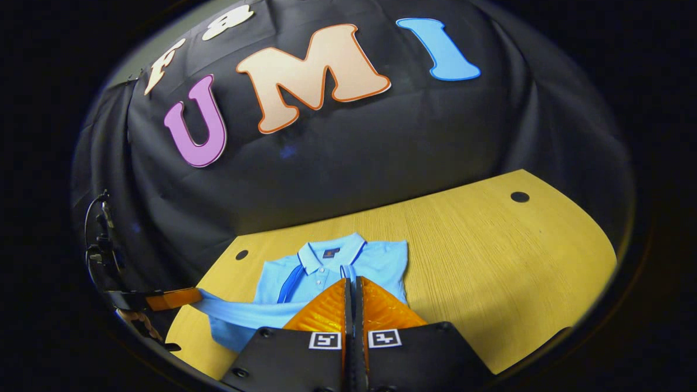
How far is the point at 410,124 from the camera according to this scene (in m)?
0.416

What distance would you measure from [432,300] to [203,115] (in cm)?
72.5

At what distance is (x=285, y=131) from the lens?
1.396ft

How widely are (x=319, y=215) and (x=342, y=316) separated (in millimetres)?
471

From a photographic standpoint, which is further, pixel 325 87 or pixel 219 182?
pixel 219 182

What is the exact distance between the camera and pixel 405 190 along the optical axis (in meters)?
0.500

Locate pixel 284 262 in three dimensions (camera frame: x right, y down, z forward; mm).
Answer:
(-160, 185, 420)

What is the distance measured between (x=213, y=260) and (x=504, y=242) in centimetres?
89.2

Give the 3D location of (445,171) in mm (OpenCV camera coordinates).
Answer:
(271, -78, 471)

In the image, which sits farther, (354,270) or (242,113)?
(242,113)

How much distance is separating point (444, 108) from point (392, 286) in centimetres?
47.5

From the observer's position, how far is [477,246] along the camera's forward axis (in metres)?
0.271

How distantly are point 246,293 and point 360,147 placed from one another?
489mm

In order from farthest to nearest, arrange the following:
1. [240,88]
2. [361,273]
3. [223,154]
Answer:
[223,154] > [240,88] > [361,273]

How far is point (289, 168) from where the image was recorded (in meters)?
0.474

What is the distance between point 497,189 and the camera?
0.386 meters

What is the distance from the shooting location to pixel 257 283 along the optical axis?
35.9 centimetres

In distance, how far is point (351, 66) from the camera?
1.165ft

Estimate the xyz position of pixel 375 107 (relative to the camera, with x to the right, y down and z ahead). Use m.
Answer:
(0.064, -0.240, 0.401)

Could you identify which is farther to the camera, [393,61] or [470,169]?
[470,169]

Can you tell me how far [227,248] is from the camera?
1.816 ft

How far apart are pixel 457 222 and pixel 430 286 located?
7.14 inches

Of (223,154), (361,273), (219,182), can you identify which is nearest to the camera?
(361,273)
